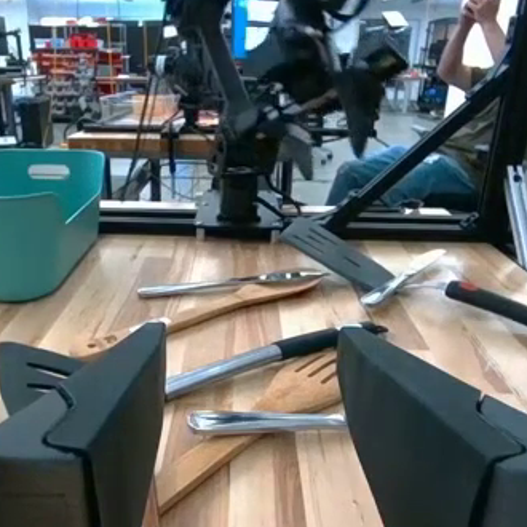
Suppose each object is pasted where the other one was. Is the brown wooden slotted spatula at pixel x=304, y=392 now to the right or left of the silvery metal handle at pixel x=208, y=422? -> Left
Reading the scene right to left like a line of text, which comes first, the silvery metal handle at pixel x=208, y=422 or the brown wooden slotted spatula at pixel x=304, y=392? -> The brown wooden slotted spatula
